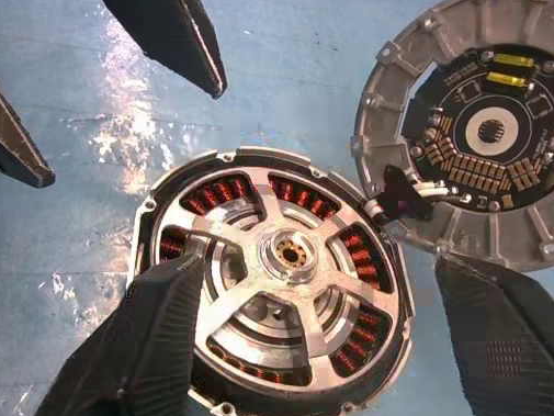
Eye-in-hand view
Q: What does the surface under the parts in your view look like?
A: A worn, scuffed blue surface
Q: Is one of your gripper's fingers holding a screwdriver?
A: No, there's no screwdriver in view.
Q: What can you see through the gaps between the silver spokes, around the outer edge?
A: Reddish copper wire coils
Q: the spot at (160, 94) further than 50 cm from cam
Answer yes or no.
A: no
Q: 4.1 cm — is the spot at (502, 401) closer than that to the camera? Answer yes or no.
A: no
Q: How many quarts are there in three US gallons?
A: There are 12 quarts in three US gallons.
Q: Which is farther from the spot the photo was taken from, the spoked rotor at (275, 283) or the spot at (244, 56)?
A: spot at (244, 56)
